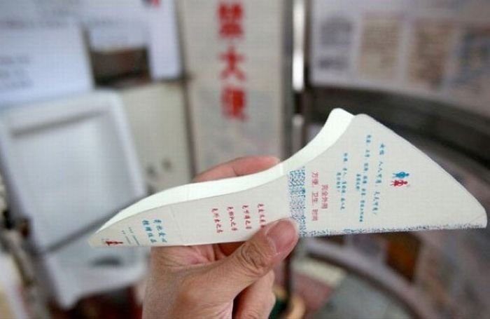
I need the width of the folded paper located at (308,193). Tell me briefly.
The estimated width of the folded paper located at (308,193) is 7.0 centimeters.

I'm curious how long the folded paper located at (308,193) is. Tell me briefly.
The longest visible dimension of the folded paper located at (308,193) is 21.0 centimeters.

